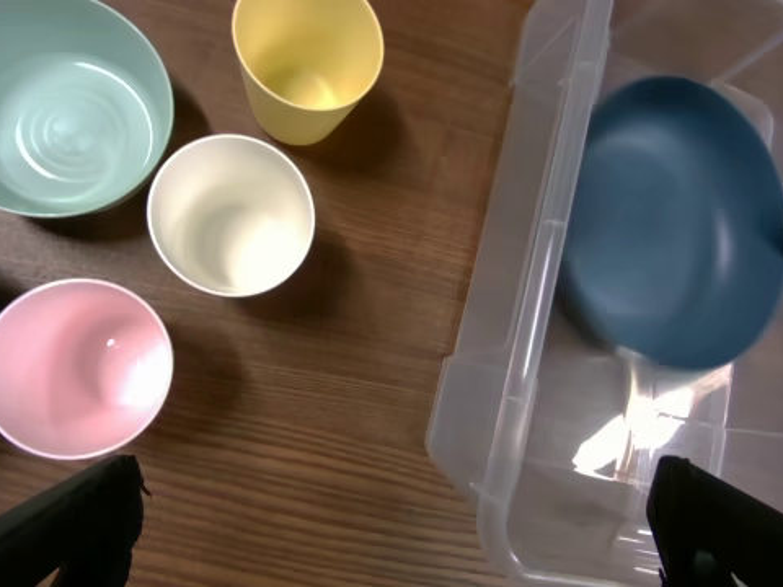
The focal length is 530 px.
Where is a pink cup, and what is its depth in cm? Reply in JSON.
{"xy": [77, 353], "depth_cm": 29.5}
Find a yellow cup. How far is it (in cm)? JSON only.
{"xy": [309, 41], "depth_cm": 32.1}
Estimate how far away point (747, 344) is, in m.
0.363
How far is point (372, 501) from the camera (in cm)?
33.9
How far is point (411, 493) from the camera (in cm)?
34.6
